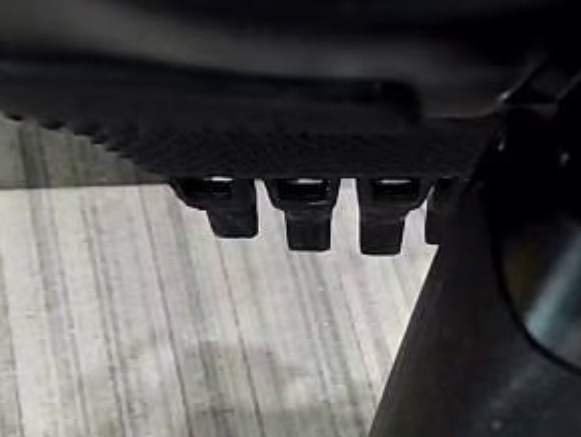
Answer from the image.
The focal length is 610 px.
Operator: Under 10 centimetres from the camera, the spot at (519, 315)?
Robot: yes
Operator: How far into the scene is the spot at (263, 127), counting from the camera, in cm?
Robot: 7
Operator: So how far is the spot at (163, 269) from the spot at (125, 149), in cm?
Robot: 54
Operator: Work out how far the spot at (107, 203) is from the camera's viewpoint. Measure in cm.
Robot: 64
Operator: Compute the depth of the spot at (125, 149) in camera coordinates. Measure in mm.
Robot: 87
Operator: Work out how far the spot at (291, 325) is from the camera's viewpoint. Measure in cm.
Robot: 61
